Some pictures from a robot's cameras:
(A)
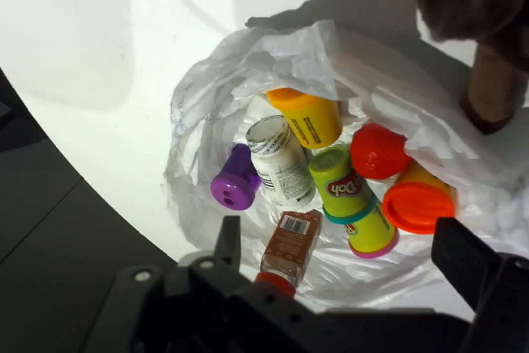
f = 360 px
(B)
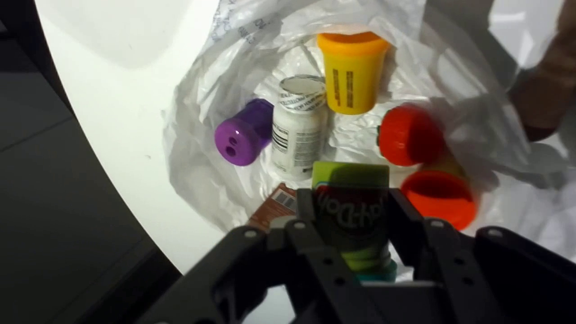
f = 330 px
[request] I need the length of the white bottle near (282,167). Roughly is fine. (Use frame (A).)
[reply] 0.09 meters.
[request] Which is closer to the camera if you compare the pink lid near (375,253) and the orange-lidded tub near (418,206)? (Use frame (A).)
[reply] The orange-lidded tub.
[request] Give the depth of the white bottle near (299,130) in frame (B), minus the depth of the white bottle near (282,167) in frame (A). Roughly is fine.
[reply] -0.04 meters.
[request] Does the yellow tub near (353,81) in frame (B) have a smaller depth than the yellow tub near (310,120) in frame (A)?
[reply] Yes.
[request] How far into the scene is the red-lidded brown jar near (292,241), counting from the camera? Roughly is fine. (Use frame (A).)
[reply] 0.38 meters.
